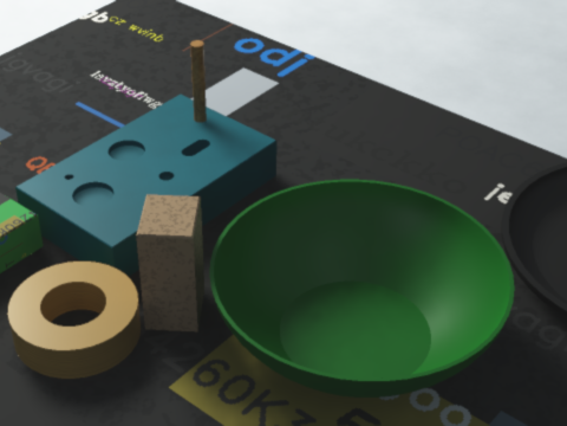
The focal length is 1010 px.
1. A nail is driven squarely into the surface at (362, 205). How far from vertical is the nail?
approx. 62°
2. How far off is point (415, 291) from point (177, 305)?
approx. 12 centimeters
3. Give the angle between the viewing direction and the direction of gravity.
approx. 52°
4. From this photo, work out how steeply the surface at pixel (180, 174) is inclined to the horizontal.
approx. 1°
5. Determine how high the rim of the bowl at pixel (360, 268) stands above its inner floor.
approx. 4 centimeters
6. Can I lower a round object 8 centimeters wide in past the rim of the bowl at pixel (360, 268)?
yep
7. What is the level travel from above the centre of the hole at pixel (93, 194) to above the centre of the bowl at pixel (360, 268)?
approx. 16 centimeters
